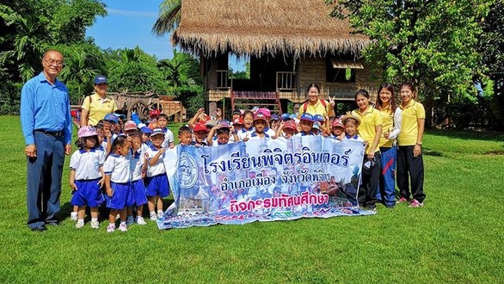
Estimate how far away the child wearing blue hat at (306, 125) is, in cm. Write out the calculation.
Endpoints: (305, 112), (305, 135)
True span ~ 31.6 cm
Apparent span = 135 - 112 = 23 px
Focal length ~ 440 px
Distance from the camera = focal length * true span / apparent span = 440 * 31.6 / 23 = 604.5 cm
